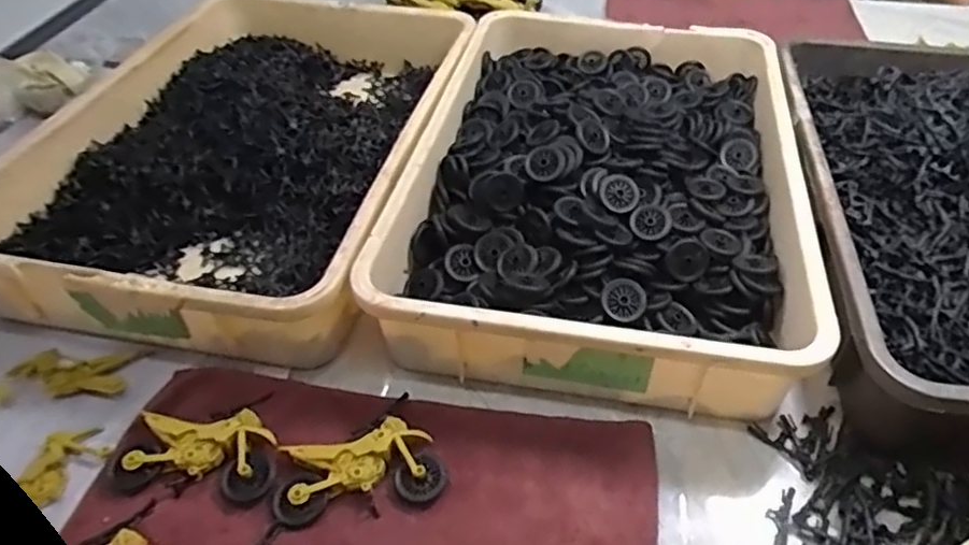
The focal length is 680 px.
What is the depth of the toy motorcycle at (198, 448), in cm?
49.5
